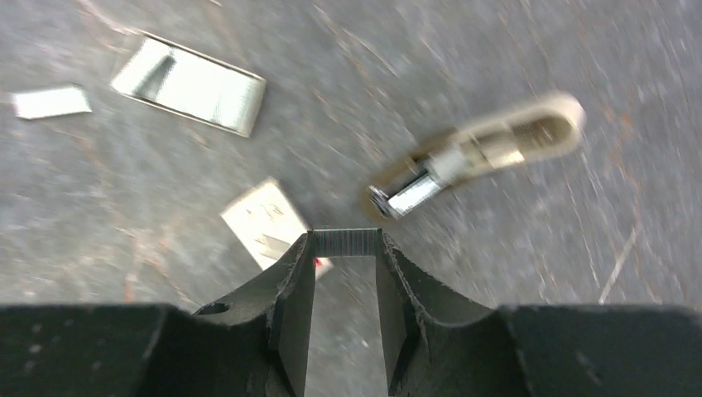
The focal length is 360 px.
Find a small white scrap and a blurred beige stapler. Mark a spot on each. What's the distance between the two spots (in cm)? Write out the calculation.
Small white scrap: at (52, 102), depth ~ 16.1 cm
Blurred beige stapler: at (497, 145), depth ~ 17.2 cm
Difference across the image ~ 20.7 cm
Depth difference = 17.2 - 16.1 = 1.1 cm
Straight-line distance = sqrt(difference across the image**2 + depth difference**2) = sqrt(20.7**2 + 1.1**2) = 20.7 cm
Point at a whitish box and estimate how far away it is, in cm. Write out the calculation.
Pixel: (265, 219)
Edge pixels: (241, 241), (290, 204)
Size in the image = sqrt((290 - 241)**2 + (241 - 204)**2) = 61 px
Real size ~ 3.1 cm
Depth = focal length * real size / size in the image = 360 * 3.1 / 61 = 18.3 cm
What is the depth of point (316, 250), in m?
0.140
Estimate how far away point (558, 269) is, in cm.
24.7
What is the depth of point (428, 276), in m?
0.098
